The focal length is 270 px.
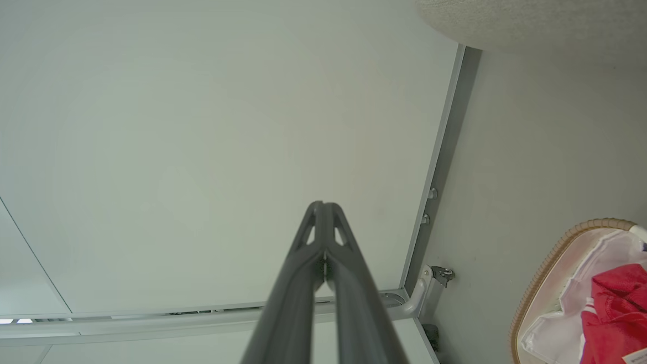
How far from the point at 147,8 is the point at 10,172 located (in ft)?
1.689

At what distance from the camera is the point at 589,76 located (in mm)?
450

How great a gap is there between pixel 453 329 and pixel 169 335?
890 mm

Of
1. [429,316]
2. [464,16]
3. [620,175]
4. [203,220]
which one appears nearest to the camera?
[464,16]

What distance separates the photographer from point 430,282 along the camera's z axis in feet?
2.726

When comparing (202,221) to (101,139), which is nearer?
(101,139)

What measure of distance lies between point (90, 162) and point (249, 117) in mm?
390

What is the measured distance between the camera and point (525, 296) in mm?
388

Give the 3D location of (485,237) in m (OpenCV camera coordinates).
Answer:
(0.403, 0.137, 0.684)

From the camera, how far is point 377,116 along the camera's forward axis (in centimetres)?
67.5

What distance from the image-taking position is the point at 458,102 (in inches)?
29.47

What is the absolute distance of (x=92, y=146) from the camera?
59.5 cm

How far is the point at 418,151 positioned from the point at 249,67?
1.564 ft

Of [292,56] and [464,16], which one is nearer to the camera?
[464,16]

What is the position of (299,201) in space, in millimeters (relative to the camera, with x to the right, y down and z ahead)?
(-67, 54, 762)

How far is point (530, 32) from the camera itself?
23.0 cm

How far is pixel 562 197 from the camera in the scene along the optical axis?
19.56 inches

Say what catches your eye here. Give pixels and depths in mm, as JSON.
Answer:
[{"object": "white cloth liner", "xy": [548, 332], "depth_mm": 390}]
